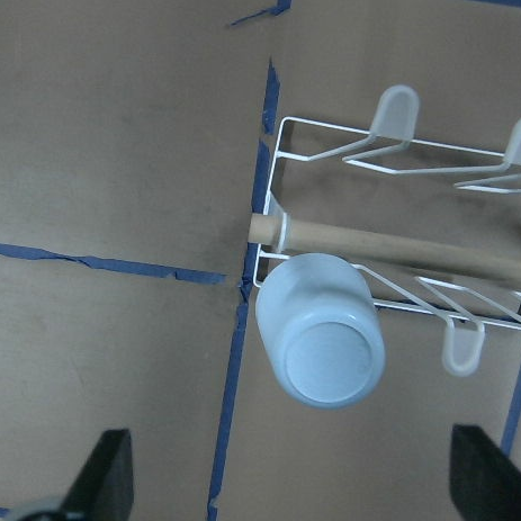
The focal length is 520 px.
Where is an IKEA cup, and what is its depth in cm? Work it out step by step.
Pixel: (316, 315)
Endpoints: (266, 347), (375, 314)
Apparent size = √((375 - 266)² + (347 - 314)²) = 114 px
Actual size ≈ 6.0 cm
Distance from the camera = focal length · actual size / apparent size = 520 · 6.0 / 114 = 27.4 cm
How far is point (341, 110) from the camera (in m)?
0.394
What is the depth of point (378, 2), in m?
0.380
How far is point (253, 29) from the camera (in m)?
0.385
